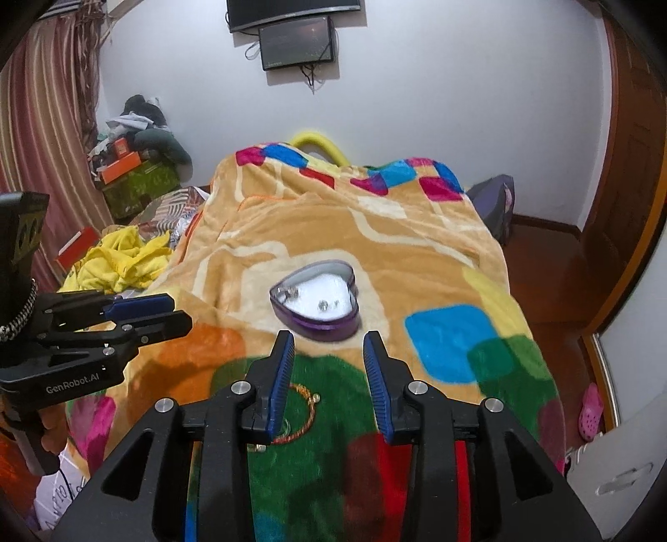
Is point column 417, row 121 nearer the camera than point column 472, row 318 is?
No
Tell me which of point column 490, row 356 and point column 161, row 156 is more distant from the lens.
point column 161, row 156
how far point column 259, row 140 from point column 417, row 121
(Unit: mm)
945
